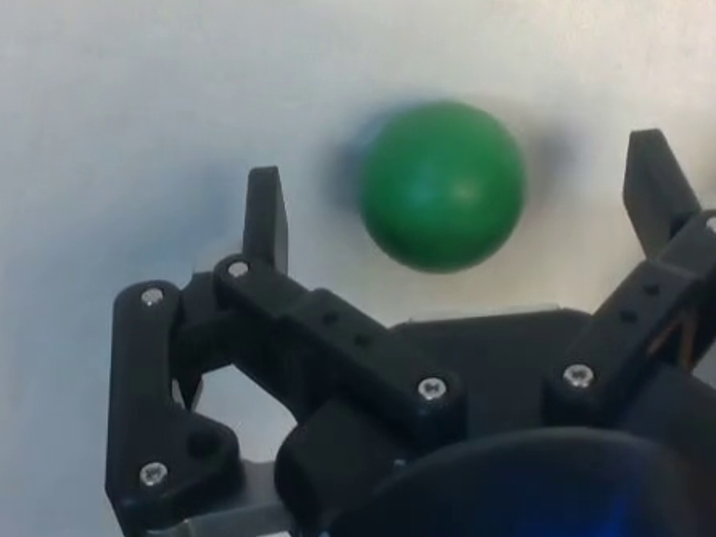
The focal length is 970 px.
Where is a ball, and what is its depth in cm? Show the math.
Pixel: (444, 185)
Edges: (402, 263), (479, 109)
Size in pixels = √((479 - 402)² + (263 - 109)²) = 172 px
Actual size ≈ 4.3 cm
Depth = focal length · actual size / size in pixels = 970 · 4.3 / 172 = 24.2 cm
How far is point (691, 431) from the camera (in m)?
0.132
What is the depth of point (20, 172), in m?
0.276
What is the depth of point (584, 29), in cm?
25.2
